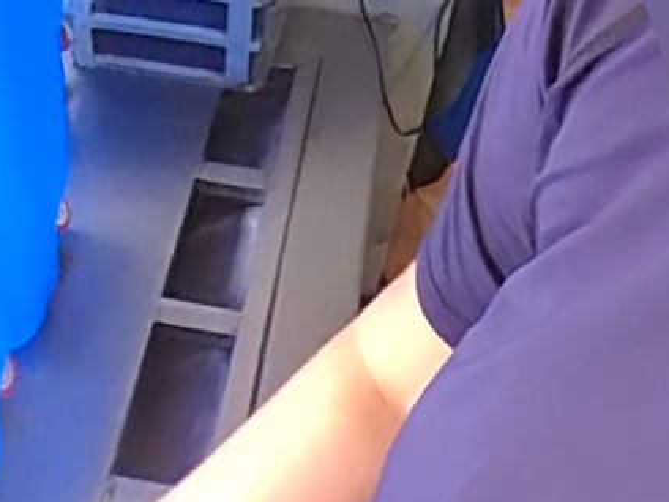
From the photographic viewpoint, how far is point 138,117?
1091mm

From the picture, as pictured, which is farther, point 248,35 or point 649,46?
point 248,35

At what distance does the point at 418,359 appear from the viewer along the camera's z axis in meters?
0.441

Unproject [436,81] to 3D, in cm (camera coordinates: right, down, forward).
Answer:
(12.8, -21.5, 126.6)

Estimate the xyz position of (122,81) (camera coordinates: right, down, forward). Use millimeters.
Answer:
(-232, -185, 1067)

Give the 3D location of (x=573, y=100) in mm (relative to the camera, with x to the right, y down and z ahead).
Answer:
(64, -41, 274)

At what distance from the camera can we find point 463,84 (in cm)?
128.3

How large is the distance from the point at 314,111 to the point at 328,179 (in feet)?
0.268

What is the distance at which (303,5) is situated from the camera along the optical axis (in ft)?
3.576

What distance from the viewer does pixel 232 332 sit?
907 millimetres

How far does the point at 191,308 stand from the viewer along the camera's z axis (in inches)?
36.30

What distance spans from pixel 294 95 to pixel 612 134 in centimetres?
85.6

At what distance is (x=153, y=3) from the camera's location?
1.018 meters

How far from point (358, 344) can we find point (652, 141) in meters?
0.223

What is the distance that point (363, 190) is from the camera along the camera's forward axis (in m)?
1.120

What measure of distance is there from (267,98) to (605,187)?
0.882 metres

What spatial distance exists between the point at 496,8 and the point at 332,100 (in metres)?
0.242

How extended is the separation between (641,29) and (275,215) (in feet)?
2.561

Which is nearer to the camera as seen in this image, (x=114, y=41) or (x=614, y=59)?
(x=614, y=59)

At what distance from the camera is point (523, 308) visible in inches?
10.97
